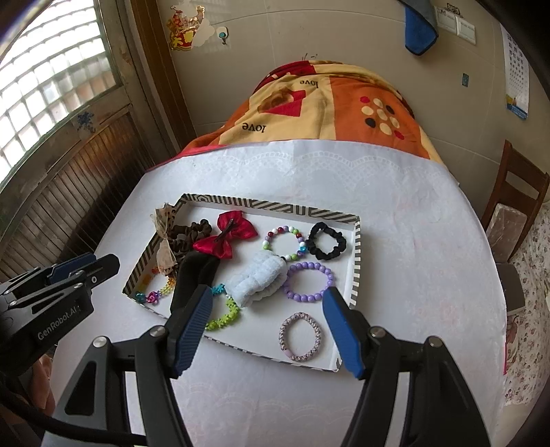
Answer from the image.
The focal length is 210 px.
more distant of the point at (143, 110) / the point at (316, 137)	point at (143, 110)
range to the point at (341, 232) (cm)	31.7
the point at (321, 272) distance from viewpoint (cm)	28.9
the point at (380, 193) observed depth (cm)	34.0
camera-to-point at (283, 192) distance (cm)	37.0
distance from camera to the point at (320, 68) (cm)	45.3
